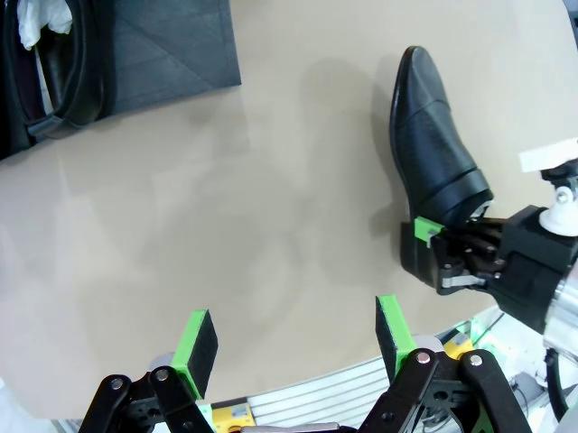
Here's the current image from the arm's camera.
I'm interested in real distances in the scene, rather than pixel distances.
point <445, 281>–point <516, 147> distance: 335 mm
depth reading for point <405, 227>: 373 mm
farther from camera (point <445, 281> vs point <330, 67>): Point <330, 67>
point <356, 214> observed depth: 396 mm
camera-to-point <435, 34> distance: 370 mm
